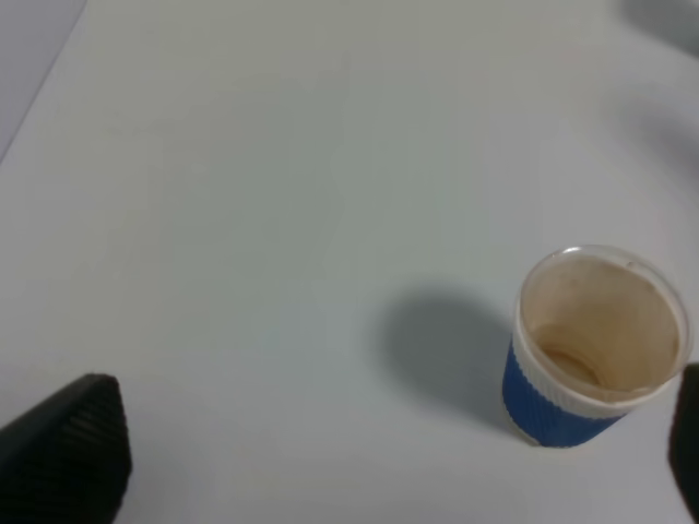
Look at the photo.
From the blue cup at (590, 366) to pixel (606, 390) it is 7.8 cm.
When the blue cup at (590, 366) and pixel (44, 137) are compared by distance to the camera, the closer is the blue cup at (590, 366).
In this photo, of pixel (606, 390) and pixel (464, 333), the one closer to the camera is pixel (606, 390).
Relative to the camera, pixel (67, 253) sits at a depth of 46.9 cm.
